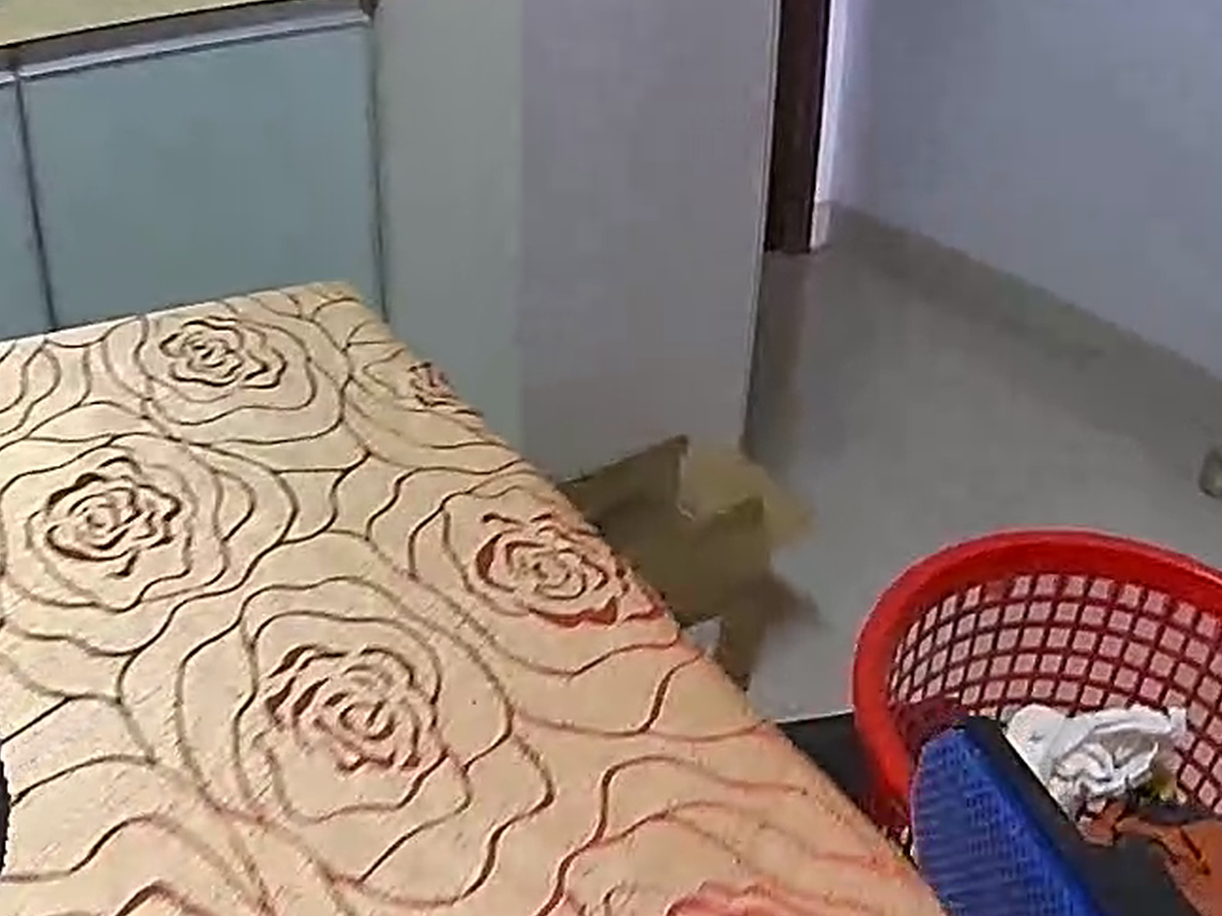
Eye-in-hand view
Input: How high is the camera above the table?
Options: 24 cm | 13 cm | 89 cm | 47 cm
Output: 24 cm
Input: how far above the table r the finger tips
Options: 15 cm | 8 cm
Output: 15 cm
